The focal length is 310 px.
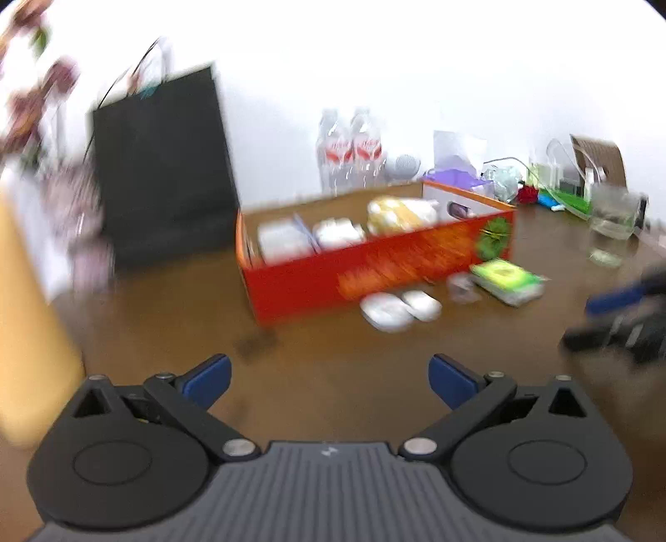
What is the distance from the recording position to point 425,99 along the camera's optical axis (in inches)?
24.61

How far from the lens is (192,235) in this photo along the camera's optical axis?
1.649 feet

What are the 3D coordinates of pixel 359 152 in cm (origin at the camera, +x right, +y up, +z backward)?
(5.6, 25.9, -59.3)

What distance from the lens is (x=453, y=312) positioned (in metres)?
0.292

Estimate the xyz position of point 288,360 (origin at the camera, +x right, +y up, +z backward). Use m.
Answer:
(-0.038, -0.068, -0.262)

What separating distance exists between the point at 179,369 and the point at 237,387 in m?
0.071

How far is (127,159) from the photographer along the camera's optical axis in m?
0.422

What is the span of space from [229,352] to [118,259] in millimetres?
375

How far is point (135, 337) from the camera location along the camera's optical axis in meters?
0.314

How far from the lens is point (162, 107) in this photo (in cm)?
40.6

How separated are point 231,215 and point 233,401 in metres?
0.364

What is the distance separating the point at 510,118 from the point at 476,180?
15.76 inches

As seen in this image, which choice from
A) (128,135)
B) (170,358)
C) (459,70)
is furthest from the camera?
(459,70)

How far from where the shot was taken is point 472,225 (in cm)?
32.6

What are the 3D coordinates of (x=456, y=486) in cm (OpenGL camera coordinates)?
(2.3, -3.9, -4.6)

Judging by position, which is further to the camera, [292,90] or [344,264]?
[292,90]

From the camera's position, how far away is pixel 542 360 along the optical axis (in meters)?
0.212

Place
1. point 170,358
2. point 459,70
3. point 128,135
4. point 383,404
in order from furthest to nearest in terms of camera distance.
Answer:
point 459,70, point 128,135, point 170,358, point 383,404

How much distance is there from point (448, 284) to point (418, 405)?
172 millimetres

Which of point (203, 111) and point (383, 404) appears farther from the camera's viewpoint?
point (203, 111)

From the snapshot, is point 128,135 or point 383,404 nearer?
point 383,404

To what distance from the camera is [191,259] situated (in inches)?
20.27

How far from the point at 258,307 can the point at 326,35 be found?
58.9 cm
